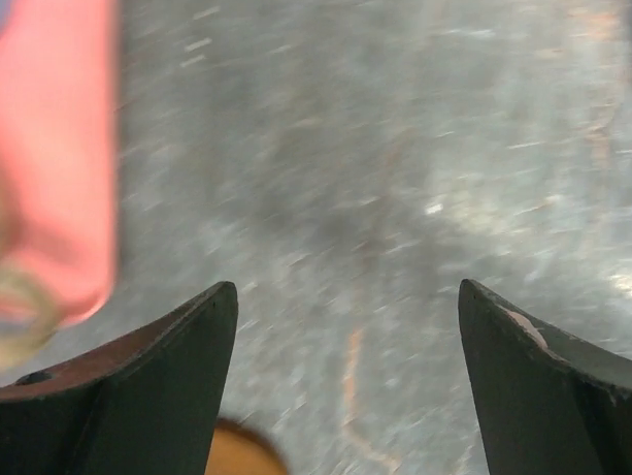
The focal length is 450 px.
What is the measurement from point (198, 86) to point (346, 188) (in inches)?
3.26

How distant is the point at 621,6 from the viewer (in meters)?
0.17

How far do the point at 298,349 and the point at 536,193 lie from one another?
153 millimetres

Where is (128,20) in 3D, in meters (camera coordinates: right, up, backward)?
(-0.082, 0.095, -0.200)

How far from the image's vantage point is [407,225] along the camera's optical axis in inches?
8.73

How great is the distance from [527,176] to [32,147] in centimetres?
23.9

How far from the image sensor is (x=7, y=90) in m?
0.21

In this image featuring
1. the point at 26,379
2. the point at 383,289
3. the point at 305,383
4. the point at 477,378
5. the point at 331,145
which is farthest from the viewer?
the point at 305,383

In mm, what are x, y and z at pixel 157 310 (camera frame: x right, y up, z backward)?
(-88, -41, -256)

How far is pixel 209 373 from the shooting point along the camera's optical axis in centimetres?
12.2

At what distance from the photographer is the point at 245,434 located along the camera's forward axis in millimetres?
284

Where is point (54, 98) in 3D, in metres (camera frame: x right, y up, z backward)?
(-0.120, 0.064, -0.214)

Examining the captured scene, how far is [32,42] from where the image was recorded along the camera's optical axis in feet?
0.67

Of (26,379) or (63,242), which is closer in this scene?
(26,379)

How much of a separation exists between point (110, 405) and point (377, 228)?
166 millimetres

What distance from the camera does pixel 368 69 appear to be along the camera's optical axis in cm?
19.7

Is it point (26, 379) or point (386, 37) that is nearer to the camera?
point (26, 379)

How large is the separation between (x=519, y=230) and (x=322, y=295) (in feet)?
0.35

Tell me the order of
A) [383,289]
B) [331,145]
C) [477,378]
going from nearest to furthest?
1. [477,378]
2. [331,145]
3. [383,289]

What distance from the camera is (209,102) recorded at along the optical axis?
21.0cm

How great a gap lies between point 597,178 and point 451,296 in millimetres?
92

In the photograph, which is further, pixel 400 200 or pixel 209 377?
pixel 400 200

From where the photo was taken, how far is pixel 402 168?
21.1 centimetres
